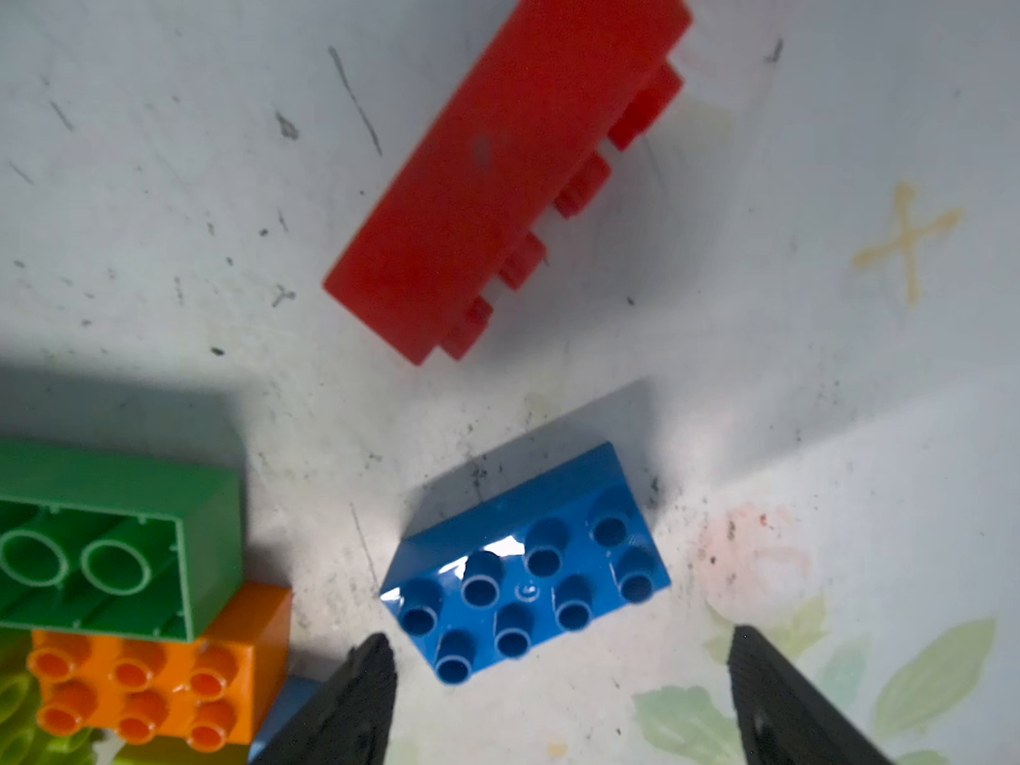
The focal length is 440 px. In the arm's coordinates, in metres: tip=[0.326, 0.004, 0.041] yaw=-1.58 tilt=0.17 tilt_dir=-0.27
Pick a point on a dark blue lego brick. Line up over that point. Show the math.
Dark blue lego brick: pixel (504, 578)
Going straight down, the gripper lands at: (552, 611)
Error right in the image ≈ -0.011 m
Error up in the image ≈ 0.007 m
Image right, in the arm's axes = (cos(yaw), sin(yaw)) = (cos(-1.58), sin(-1.58)) = (-0.009, -1.000)
Image up, in the arm's axes = (-sin(yaw), cos(yaw)) = (1.000, -0.009)
Move = error right * image right + error up * image up = -0.011 * (-0.009, -1.000) + 0.007 * (1.000, -0.009) = (0.007, 0.011) m
Goal = tip + move = (0.326, 0.004) + (0.007, 0.011) = (0.333, 0.015) m
Distance to move = sqrt(0.007^2 + 0.011^2) = 0.013 m
Lined up before moving (within 0.02 m)? 0.013 < 0.02, so yes
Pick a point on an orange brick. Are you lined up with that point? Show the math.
Orange brick: pixel (194, 691)
Going straight down, the gripper lands at: (552, 611)
Error right in the image ≈ -0.084 m
Error up in the image ≈ -0.016 m
Image right, in the arm's axes = (cos(yaw), sin(yaw)) = (cos(-1.58), sin(-1.58)) = (-0.009, -1.000)
Image up, in the arm's axes = (-sin(yaw), cos(yaw)) = (1.000, -0.009)
Move = error right * image right + error up * image up = -0.084 * (-0.009, -1.000) + (-0.016) * (1.000, -0.009) = (-0.015, 0.084) m
Goal = tip + move = (0.326, 0.004) + (-0.015, 0.084) = (0.311, 0.088) m
Distance to move = sqrt((-0.015)^2 + 0.084^2) = 0.085 m
Lined up (within 0.02 m)? 0.085 >= 0.02, so no
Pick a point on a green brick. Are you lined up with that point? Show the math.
Green brick: pixel (75, 541)
Going straight down, the gripper lands at: (552, 611)
Error right in the image ≈ -0.102 m
Error up in the image ≈ 0.021 m
Image right, in the arm's axes = (cos(yaw), sin(yaw)) = (cos(-1.58), sin(-1.58)) = (-0.009, -1.000)
Image up, in the arm's axes = (-sin(yaw), cos(yaw)) = (1.000, -0.009)
Move = error right * image right + error up * image up = -0.102 * (-0.009, -1.000) + 0.021 * (1.000, -0.009) = (0.022, 0.102) m
Goal = tip + move = (0.326, 0.004) + (0.022, 0.102) = (0.348, 0.106) m
Distance to move = sqrt(0.022^2 + 0.102^2) = 0.104 m
Lined up (within 0.02 m)? 0.104 >= 0.02, so no
